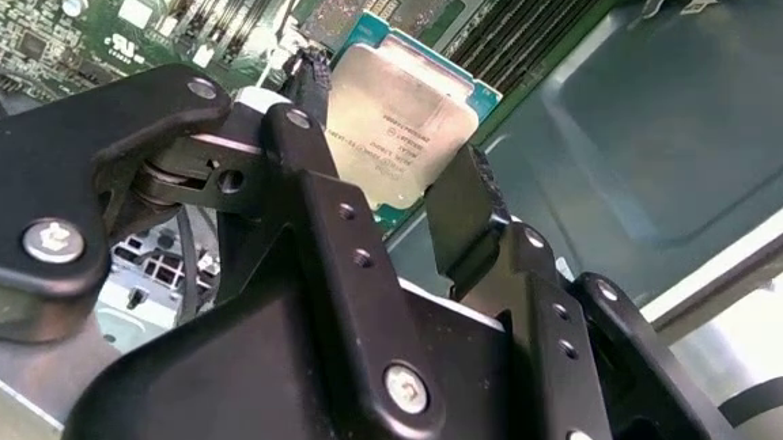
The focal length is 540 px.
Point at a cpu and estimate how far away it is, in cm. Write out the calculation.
Position in the image: (403, 122)
Endpoints: (331, 83), (451, 159)
Size in the image = sqrt((451 - 331)^2 + (159 - 83)^2) = 142 px
Physical size ≈ 4.2 cm
Depth = focal length * physical size / size in the image = 540 * 4.2 / 142 = 16.0 cm
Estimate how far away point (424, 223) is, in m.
0.31
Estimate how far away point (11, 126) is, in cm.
7.5
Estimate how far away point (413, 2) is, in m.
0.25
